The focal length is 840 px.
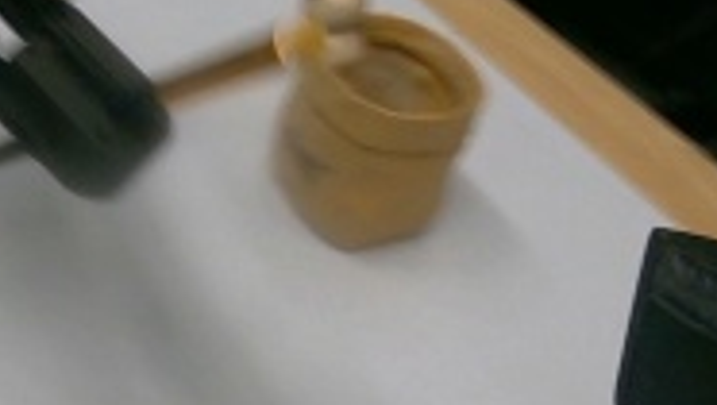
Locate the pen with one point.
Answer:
[217,67]

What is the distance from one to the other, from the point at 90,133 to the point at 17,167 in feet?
0.69

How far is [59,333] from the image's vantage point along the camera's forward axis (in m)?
0.30

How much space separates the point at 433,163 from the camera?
1.161 feet

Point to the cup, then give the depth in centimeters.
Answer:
(371,148), 33.9 centimeters

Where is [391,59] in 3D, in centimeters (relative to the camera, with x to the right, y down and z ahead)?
(1.3, -6.5, 39.5)

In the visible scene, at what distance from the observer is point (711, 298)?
8.7 centimetres

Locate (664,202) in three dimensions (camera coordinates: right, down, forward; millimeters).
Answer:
(162, 1, 495)

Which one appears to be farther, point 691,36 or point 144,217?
point 691,36

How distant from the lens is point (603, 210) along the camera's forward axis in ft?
1.46

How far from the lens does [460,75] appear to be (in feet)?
1.23

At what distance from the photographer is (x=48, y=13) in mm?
191

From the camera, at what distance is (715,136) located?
1.74m

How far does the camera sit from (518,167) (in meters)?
0.46

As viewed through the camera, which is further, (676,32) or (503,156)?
(676,32)

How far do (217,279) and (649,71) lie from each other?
60.57 inches

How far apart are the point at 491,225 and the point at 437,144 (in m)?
0.09

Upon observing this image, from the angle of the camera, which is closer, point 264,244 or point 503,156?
point 264,244
